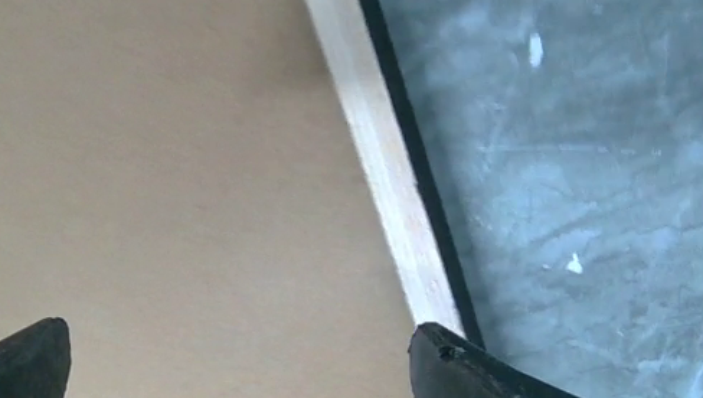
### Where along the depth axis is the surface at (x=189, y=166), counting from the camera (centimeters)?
About 23.6 centimeters from the camera.

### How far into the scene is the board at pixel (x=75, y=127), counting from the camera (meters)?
Estimated at 0.245 meters.

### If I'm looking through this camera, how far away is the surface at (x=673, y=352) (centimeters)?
Close to 20.7 centimeters.

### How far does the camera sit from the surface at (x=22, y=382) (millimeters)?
Maybe 109 millimeters.

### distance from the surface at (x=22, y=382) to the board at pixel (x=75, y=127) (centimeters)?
Estimated: 15.8 centimeters.

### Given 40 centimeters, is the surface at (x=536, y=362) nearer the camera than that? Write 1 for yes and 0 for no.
1

